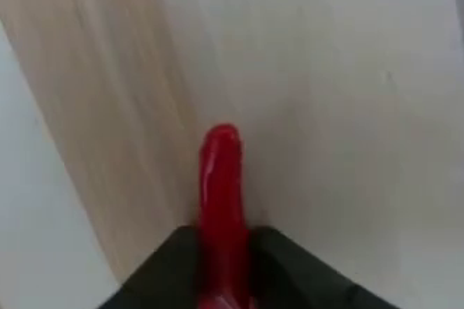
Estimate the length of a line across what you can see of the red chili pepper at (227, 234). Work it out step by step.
True size ≈ 1.1 cm
Endpoints: (200, 234), (248, 234)
Size in the image = 248 − 200 = 48 px
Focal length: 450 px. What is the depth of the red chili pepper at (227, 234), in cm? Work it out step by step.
Depth = focal length × true size ÷ size in the image = 450 × 1.1 ÷ 48 = 10.3 cm
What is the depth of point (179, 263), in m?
0.082
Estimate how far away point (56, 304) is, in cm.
12.8
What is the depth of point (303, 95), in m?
0.094
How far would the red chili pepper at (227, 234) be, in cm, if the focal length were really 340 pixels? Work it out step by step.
Depth = focal length × true size ÷ size in the image = 340 × 1.1 ÷ 48 = 7.8 cm
